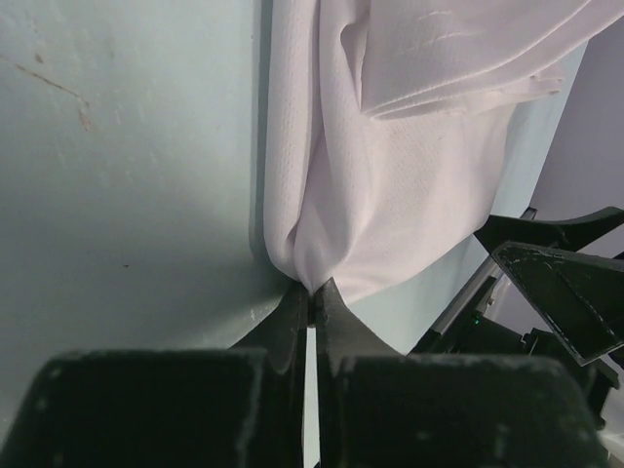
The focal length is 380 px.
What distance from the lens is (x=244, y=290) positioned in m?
0.13

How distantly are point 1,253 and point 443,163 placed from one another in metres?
0.17

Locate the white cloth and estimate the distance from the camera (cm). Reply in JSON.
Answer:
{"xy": [389, 195], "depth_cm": 16.4}

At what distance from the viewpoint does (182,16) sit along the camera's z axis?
80mm

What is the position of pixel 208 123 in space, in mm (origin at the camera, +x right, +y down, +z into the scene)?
(-27, -28, 94)

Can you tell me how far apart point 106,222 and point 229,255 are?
0.131ft

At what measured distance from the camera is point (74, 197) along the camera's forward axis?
7.6 cm

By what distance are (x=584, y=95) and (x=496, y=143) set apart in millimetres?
442

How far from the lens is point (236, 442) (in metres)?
0.03

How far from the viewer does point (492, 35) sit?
0.395 ft

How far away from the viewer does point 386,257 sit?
17.3 cm

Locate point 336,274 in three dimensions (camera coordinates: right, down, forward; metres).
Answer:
(0.009, 0.015, 0.153)

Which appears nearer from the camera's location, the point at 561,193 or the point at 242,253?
the point at 242,253

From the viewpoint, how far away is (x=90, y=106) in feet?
0.24

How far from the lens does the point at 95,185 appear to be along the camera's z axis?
0.258 feet

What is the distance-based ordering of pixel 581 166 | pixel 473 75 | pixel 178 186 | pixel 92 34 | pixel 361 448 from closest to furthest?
1. pixel 361 448
2. pixel 92 34
3. pixel 178 186
4. pixel 473 75
5. pixel 581 166

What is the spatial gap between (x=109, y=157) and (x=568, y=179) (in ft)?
2.30
